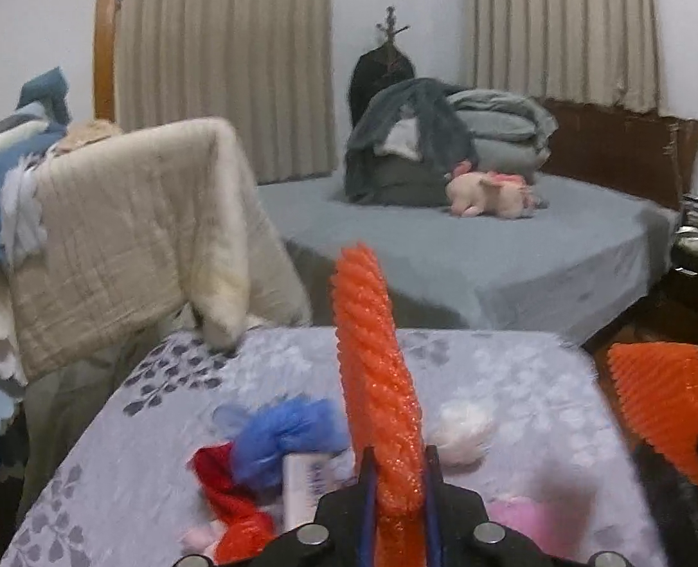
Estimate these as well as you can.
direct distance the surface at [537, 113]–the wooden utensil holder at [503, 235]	Can't see any wooden utensil holder.
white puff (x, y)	[466, 427]
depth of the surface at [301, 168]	272.1 centimeters.
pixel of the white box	[303, 488]
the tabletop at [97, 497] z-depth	27.4 centimeters.
